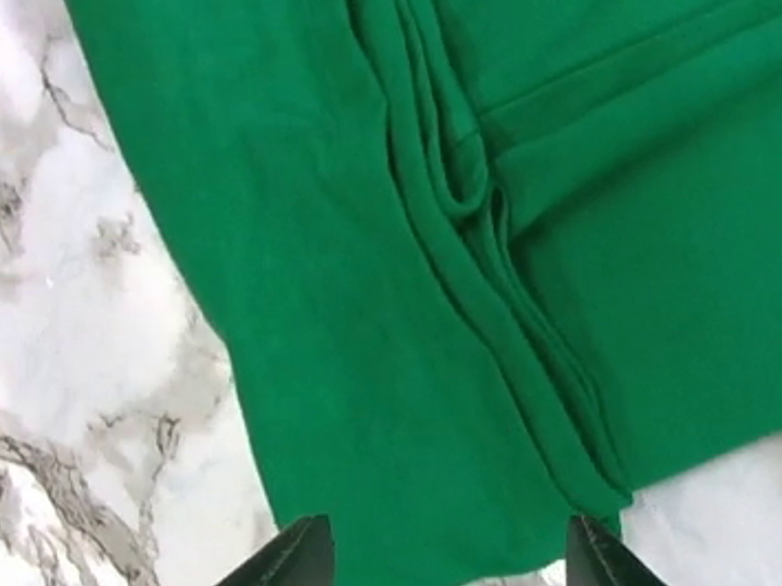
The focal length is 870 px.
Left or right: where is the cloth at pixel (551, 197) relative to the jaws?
It's right for the cloth at pixel (551, 197).
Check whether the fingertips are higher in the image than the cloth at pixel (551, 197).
No.
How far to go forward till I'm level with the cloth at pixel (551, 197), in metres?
Approx. 0.096 m.
